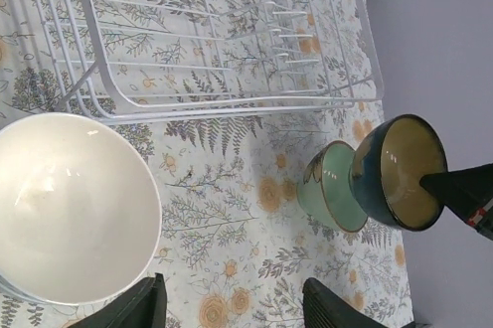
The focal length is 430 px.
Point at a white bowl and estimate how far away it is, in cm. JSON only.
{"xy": [61, 198], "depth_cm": 31.0}
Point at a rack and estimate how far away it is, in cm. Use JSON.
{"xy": [172, 51], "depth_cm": 45.3}
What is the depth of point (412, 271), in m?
0.87
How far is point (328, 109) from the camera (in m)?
0.67
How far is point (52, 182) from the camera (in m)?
0.30
